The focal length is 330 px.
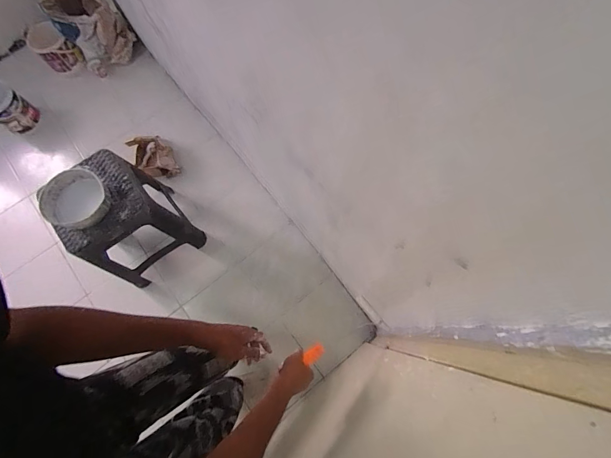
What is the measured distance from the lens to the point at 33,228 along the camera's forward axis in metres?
1.91

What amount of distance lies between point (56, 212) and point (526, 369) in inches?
49.08

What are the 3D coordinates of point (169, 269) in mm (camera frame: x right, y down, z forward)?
(-653, 194, 1592)

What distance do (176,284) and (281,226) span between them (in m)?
0.57

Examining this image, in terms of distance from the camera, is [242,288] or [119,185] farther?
[242,288]

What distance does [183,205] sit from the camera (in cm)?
168.9

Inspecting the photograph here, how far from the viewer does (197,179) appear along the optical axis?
170.3 cm

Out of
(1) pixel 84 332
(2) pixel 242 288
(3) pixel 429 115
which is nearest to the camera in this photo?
(1) pixel 84 332

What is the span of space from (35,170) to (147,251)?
1.11 meters

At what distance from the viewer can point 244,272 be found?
1.60 meters

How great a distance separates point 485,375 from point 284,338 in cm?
115.5

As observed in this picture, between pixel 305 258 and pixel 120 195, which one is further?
pixel 305 258

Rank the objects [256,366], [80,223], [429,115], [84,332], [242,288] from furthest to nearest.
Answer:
1. [242,288]
2. [256,366]
3. [80,223]
4. [429,115]
5. [84,332]

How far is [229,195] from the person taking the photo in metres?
1.68

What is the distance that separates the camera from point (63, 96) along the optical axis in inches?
75.52

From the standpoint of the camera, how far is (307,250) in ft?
5.13

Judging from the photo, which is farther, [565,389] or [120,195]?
[120,195]

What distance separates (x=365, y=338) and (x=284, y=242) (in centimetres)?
56.9

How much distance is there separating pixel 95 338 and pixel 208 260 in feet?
3.70

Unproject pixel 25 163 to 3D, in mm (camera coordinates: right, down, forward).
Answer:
(-1623, -378, 1918)

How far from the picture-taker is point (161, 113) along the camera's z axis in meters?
1.82

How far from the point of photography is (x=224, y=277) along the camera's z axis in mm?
1599

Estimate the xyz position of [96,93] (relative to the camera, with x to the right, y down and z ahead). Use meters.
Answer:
(-1.216, -0.790, 1.925)
